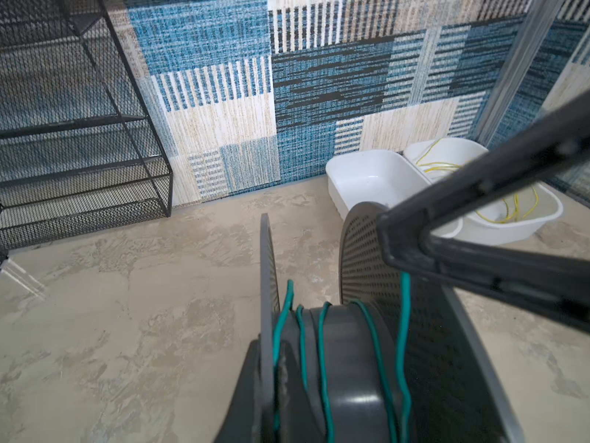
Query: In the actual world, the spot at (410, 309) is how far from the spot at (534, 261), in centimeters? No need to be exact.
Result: 5
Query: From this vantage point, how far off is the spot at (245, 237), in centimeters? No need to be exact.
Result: 48
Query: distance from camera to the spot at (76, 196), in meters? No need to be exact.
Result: 0.46
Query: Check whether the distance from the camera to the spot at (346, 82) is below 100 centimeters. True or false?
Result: true
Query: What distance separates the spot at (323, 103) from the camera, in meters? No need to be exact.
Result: 0.53
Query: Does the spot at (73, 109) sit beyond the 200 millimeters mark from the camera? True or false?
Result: true
